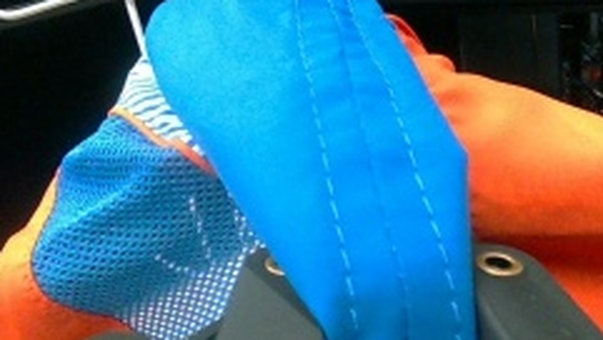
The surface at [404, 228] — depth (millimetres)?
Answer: 72
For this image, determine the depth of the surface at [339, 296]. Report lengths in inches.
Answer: 2.7
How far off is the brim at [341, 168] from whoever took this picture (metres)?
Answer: 0.076
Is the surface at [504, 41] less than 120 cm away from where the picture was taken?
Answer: No.
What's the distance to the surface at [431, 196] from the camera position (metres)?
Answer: 0.075
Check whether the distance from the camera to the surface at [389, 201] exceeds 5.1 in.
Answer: No.
